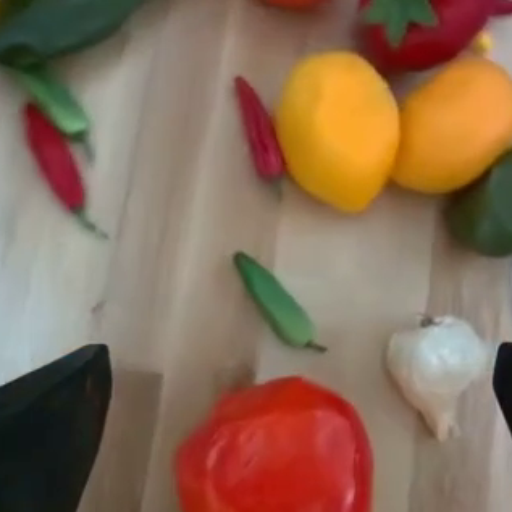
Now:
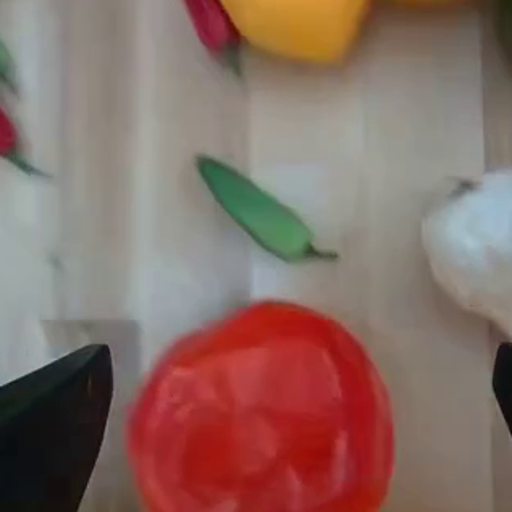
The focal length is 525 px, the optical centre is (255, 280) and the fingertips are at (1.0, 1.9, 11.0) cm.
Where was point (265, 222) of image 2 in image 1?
[285, 314]
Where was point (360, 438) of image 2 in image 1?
[360, 492]
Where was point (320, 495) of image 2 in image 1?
out of view
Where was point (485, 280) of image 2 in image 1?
[435, 386]
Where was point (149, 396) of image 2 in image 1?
[202, 440]
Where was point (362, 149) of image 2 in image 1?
[353, 276]
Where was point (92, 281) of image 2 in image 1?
[126, 334]
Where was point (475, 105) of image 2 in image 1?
[426, 267]
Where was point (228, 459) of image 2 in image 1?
[264, 497]
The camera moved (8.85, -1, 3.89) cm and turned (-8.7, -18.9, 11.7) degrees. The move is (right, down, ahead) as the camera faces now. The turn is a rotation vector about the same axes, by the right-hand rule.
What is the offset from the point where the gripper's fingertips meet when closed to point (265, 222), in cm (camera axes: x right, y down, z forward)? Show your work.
Same point in image 1: (285, 314)
Lens distortion: small
Without the rotation = (285, 314) rotated by (8.7, 18.9, -11.7) degrees = (467, 207)
Disparity in x = 467 − 265 = 202 px
Pixels from centre = 467 − 255 = 212 px
Depth = (focal length × move right − pixels from centre × move ahead) ÷ disparity = (525 × 8.85 − 212 × 3.89) ÷ 202 = (4646.25 − 824.68) ÷ 202 = 3821.57 ÷ 202 = 18.9 cm
Right of the camera = (x − centre x) × depth ÷ focal length = (265 − 255) × 18.9 ÷ 525 = 0.4 cm
Down from the camera = (y − centre y) × depth ÷ focal length = (222 − 280) × 18.9 ÷ 525 = -2.1 cm
From the fingertips = (right, down, depth) − fingertips = (0.4, -2.1, 18.9) − (1.0, 1.9, 11.0) = (-0.6, -4.0, 7.9) cm
Would the fingertips close on that exact spot? no
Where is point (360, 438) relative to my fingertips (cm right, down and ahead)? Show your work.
Same point in image 1: (360, 492)
Lens distortion: small
Without the rotation = (360, 492) rotated by (8.7, 18.9, -11.7) degrees = (588, 381)
Disparity in x = 588 − 360 = 228 px
Pixels from centre = 588 − 255 = 333 px
Depth = (focal length × move right − pixels from centre × move ahead) ÷ disparity = (525 × 8.85 − 333 × 3.89) ÷ 228 = (4646.25 − 1295.37) ÷ 228 = 3350.88 ÷ 228 = 14.7 cm
Right of the camera = (x − centre x) × depth ÷ focal length = (360 − 255) × 14.7 ÷ 525 = 2.9 cm
Down from the camera = (y − centre y) × depth ÷ focal length = (438 − 280) × 14.7 ÷ 525 = 4.4 cm
From the fingertips = (right, down, depth) − fingertips = (2.9, 4.4, 14.7) − (1.0, 1.9, 11.0) = (1.9, 2.5, 3.7) cm
Would the fingertips close on that exact spot? no
